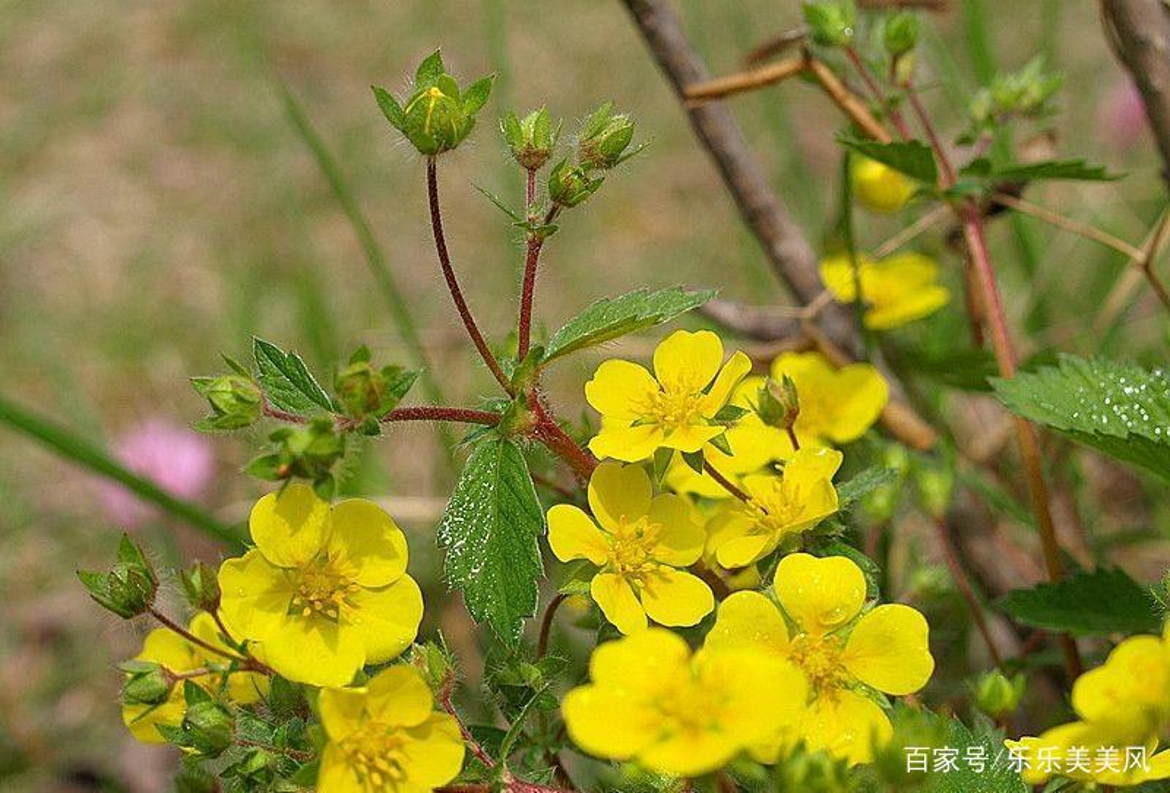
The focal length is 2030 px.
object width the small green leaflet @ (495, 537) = 0.9 centimetres
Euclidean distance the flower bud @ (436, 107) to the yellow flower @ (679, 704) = 5.4 centimetres
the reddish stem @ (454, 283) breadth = 0.1 centimetres
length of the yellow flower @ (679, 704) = 1.7 centimetres
